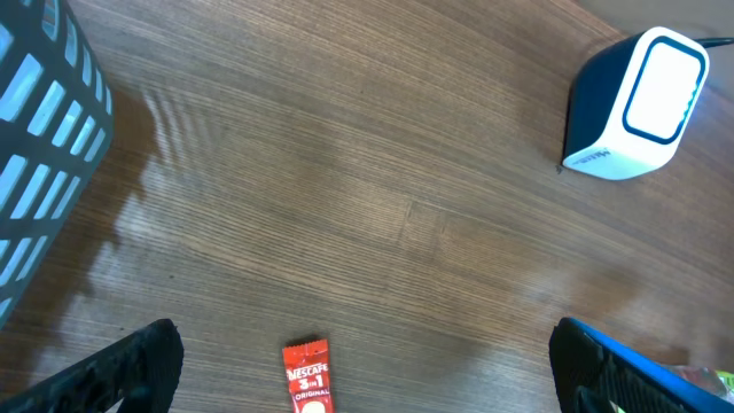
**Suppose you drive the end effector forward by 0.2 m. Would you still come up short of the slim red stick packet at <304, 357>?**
no

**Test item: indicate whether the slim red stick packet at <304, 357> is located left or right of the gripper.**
left

